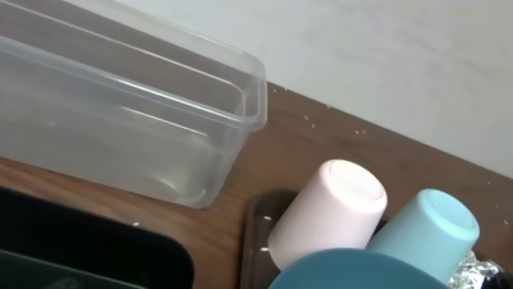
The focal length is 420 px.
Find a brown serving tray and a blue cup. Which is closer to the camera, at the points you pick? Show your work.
Brown serving tray: pixel (270, 205), depth ≈ 38.0 cm
Blue cup: pixel (429, 237), depth ≈ 31.5 cm
Comparison: 31.5 < 38.0
Answer: blue cup
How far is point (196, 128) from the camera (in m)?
0.292
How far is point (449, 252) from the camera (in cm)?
31.6
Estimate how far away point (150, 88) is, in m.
0.271
